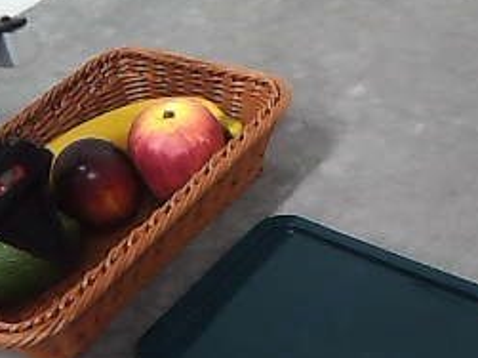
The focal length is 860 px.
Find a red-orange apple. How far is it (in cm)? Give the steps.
Position in the image: (174, 134)
Endpoints: (139, 172), (203, 107)
Apparent size = √((203 − 139)² + (172 − 107)²) = 91 px
Real size ≈ 6.5 cm
Distance = focal length × real size ÷ apparent size = 860 × 6.5 ÷ 91 = 61.4 cm
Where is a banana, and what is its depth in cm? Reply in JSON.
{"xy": [115, 124], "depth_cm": 65.2}
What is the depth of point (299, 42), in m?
0.819
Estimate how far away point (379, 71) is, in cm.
76.5
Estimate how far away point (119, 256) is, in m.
0.533
